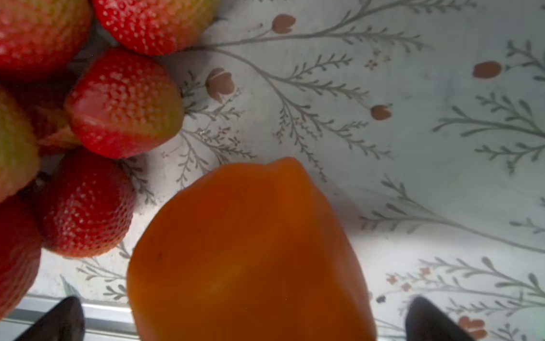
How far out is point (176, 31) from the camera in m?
0.092

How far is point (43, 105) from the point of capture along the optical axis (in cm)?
10.2

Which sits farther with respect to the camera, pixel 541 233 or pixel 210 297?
pixel 541 233

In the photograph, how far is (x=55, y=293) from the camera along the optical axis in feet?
0.567

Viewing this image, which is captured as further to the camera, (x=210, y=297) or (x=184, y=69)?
(x=184, y=69)

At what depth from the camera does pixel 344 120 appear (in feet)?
0.413

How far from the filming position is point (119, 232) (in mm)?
129

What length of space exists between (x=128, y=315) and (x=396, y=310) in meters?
0.132

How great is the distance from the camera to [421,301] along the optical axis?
0.317 feet

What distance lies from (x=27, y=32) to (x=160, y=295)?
0.071 metres

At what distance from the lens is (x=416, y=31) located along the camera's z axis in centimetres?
11.3

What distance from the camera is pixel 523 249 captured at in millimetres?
139

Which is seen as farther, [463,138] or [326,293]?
[463,138]

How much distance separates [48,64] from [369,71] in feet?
0.342

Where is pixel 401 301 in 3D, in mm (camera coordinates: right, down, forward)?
(56, 52, 153)

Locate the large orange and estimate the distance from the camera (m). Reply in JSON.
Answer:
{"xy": [241, 244], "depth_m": 0.085}

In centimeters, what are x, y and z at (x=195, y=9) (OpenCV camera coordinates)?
(-2.3, -4.5, 9.1)

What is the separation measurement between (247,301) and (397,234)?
0.083 m
